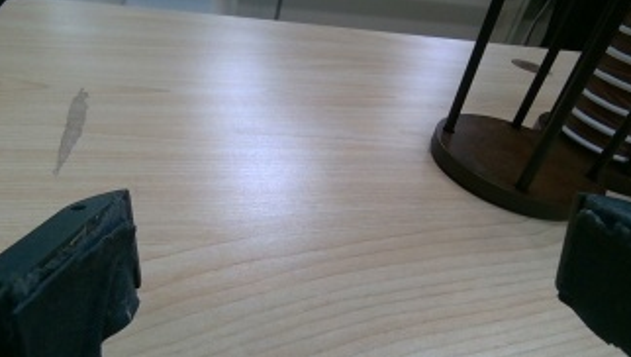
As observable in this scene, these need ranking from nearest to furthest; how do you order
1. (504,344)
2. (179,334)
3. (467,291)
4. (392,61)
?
(179,334) → (504,344) → (467,291) → (392,61)

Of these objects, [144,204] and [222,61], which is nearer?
[144,204]

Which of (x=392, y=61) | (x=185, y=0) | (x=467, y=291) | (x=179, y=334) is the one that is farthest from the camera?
(x=185, y=0)

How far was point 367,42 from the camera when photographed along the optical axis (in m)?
0.478

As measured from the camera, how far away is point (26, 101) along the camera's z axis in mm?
239

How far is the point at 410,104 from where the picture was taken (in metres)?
0.346

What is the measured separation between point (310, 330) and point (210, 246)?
55 mm

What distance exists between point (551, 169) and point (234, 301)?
21.7cm

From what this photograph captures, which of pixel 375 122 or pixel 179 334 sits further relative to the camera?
pixel 375 122

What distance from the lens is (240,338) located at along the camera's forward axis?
0.141 m

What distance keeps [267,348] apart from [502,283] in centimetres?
11.2

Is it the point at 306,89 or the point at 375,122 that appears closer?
the point at 375,122

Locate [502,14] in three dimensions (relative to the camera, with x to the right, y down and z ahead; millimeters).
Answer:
(775, -678, 1812)

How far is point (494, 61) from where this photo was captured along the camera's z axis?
1.692ft

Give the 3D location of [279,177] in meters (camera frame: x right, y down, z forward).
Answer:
(-0.019, 0.000, 0.226)

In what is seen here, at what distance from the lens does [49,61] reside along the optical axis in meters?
0.287

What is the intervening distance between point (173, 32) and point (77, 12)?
87 millimetres

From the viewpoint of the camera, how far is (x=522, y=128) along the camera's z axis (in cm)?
31.6

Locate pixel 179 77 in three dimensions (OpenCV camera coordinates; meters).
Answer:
(-0.098, -0.072, 0.306)

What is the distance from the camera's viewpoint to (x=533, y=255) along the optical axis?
212mm

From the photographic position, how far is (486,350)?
0.516 ft

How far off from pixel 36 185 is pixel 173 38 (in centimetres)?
22.3

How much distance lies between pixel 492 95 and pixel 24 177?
1.242 ft
